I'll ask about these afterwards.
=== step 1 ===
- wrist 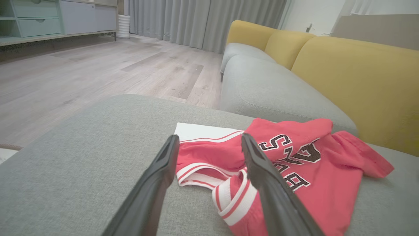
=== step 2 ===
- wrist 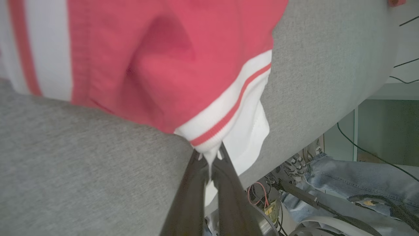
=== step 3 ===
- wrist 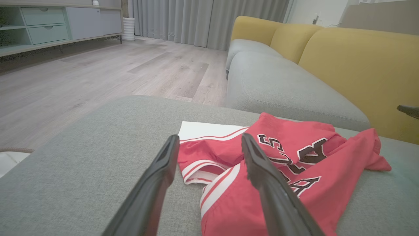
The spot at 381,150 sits 35.6 cm from the camera.
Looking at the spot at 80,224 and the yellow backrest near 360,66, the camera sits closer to the spot at 80,224.
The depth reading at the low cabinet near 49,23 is 139.1 cm.
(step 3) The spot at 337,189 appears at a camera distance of 20.1 cm.
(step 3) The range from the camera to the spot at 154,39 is 337.5 cm.
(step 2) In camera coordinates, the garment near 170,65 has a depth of 7.3 cm.
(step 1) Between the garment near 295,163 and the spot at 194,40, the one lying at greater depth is the spot at 194,40.
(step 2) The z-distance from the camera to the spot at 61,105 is 8.1 cm.
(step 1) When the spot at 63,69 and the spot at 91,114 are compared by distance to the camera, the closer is the spot at 91,114.
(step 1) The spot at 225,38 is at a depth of 335.6 cm.
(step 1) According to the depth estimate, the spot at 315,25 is 182.2 cm from the camera.
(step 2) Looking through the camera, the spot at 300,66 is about 17.3 cm away.
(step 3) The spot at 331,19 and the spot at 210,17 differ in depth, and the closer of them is the spot at 331,19.
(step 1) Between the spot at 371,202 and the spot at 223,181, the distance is 24.7 cm.
